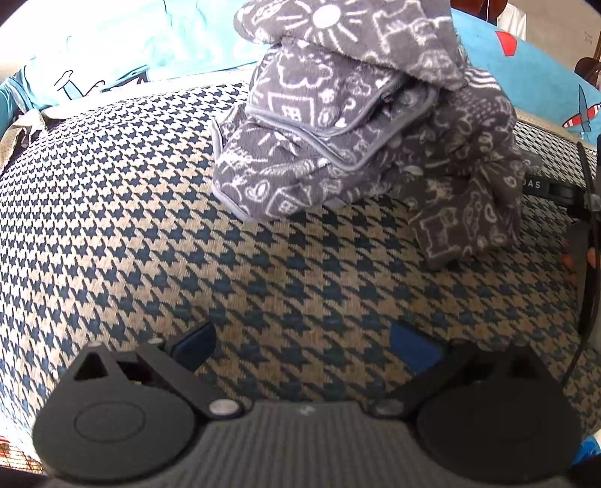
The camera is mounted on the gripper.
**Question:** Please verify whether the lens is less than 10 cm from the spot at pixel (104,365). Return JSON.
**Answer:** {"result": true}

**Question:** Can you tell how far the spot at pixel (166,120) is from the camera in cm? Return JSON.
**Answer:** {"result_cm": 20.0}

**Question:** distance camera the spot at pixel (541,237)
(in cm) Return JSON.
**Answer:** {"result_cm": 13.8}

